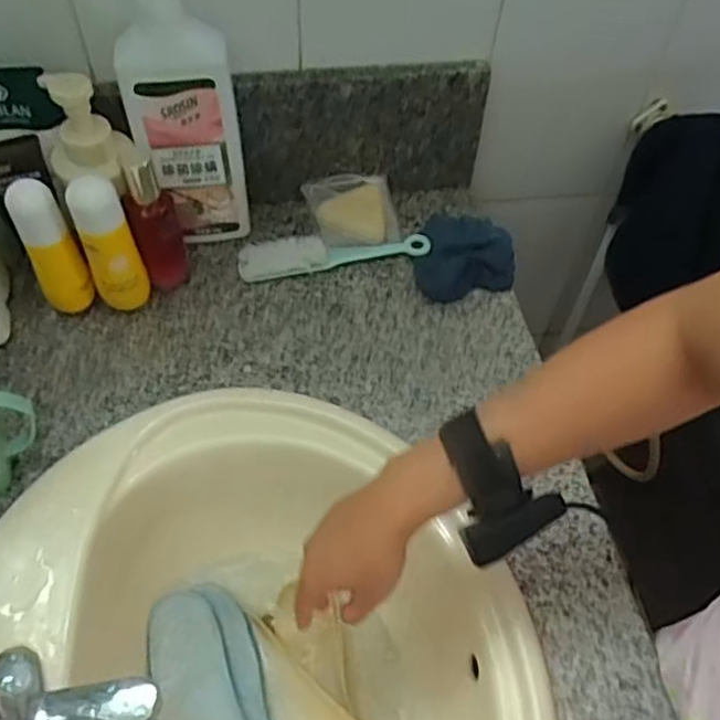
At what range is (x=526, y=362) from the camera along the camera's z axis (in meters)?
0.687

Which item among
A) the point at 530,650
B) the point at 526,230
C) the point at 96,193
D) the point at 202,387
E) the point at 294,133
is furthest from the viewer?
the point at 526,230

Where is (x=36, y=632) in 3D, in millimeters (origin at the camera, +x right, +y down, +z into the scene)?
(-241, 204, 524)

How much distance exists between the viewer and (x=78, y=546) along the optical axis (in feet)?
1.870

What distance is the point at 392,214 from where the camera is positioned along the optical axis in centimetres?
78.0

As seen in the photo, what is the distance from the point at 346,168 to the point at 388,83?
10.5 cm

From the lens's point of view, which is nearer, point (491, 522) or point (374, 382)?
point (491, 522)

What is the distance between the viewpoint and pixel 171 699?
592 mm

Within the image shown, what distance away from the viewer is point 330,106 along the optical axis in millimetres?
724

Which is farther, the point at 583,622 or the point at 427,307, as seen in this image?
the point at 427,307

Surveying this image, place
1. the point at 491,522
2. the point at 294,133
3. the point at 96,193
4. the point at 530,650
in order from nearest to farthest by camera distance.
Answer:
the point at 491,522
the point at 530,650
the point at 96,193
the point at 294,133

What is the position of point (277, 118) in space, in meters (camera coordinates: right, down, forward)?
(-0.082, -0.243, 0.719)

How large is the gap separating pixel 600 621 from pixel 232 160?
533 millimetres

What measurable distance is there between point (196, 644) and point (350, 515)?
0.253 meters

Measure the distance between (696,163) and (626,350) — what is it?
0.493 metres

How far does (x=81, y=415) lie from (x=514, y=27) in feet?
2.016

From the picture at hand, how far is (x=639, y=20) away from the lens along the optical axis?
765mm

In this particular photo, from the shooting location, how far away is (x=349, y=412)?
644 millimetres

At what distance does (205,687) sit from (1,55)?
0.589 meters

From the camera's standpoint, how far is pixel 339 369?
687mm

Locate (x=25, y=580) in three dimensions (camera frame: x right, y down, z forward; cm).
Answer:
(-26.0, 17.2, 54.7)

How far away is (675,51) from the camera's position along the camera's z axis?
2.694 ft

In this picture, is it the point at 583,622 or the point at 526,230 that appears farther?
the point at 526,230
